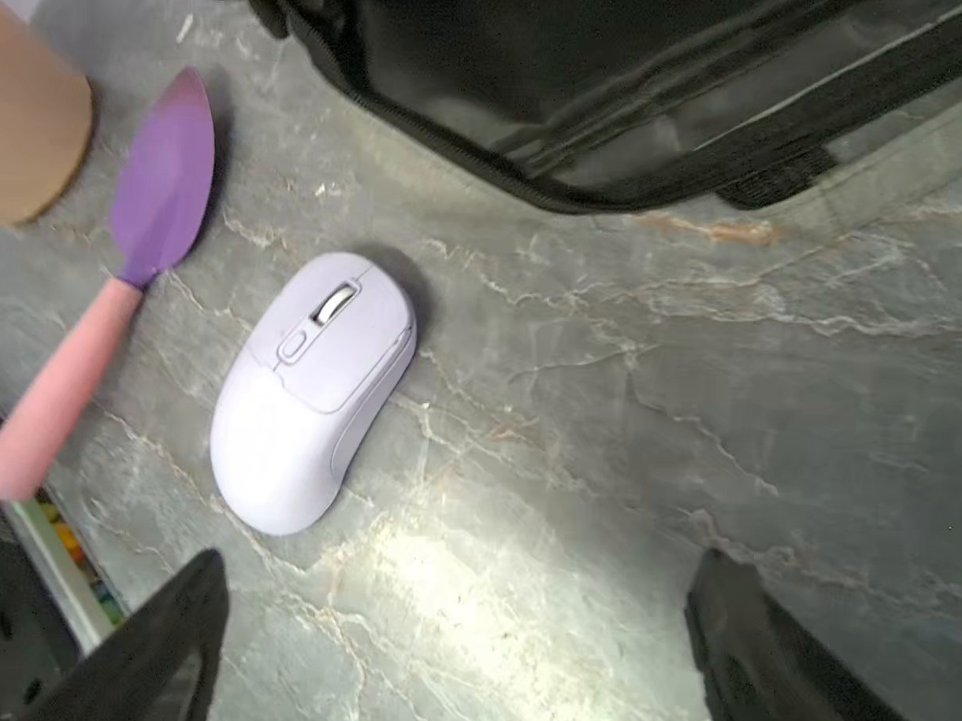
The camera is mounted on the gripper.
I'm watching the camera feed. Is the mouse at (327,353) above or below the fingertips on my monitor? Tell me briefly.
In the shot, the mouse at (327,353) is above the fingertips.
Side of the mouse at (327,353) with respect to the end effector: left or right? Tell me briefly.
Left for the mouse.
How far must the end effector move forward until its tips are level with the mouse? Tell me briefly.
10.2 centimetres ahead.
